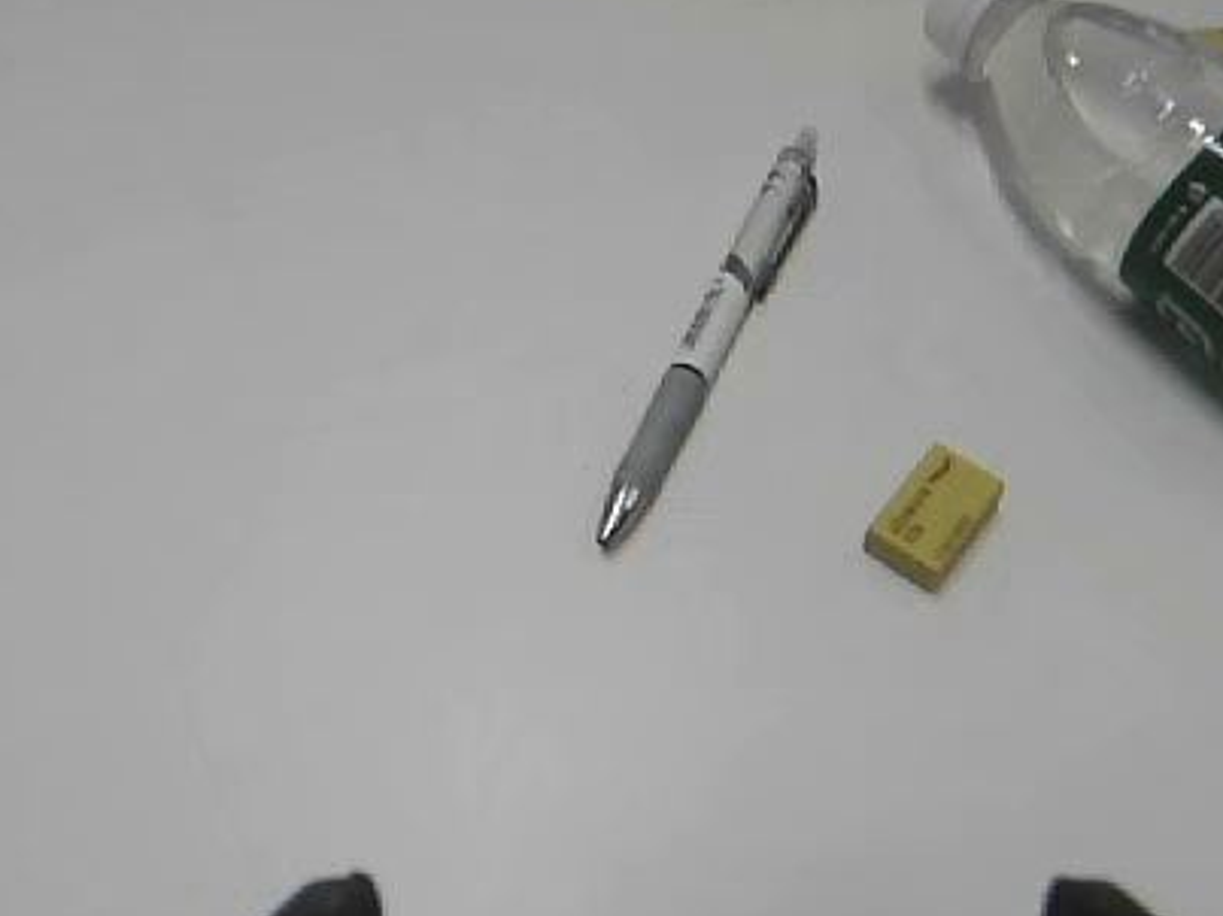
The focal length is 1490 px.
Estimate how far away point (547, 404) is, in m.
0.396
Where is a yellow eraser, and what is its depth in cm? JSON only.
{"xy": [936, 514], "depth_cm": 37.0}
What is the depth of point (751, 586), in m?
0.371
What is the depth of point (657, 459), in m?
0.380
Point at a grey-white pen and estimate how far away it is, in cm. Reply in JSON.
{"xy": [714, 335], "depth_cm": 39.6}
